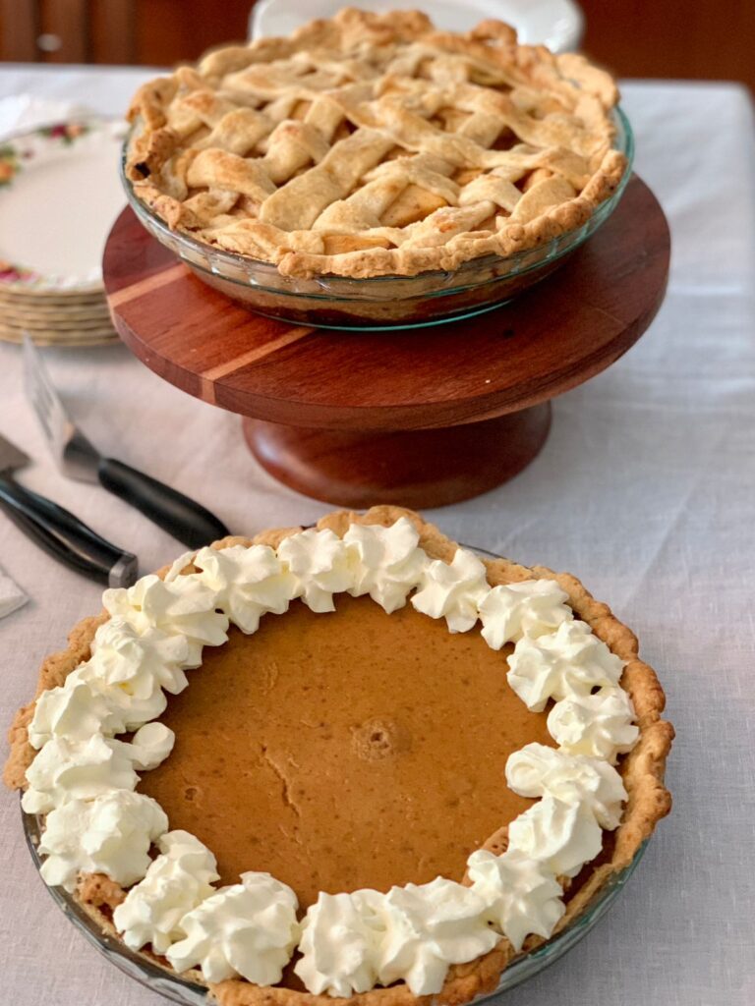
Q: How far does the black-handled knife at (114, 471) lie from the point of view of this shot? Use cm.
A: 96.0
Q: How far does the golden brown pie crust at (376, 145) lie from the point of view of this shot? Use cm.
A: 95.4
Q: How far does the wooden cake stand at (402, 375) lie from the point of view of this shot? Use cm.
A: 87.8
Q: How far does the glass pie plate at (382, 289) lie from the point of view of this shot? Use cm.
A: 86.0
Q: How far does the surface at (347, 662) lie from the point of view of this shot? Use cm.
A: 81.9
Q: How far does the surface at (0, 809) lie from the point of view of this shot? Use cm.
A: 82.7
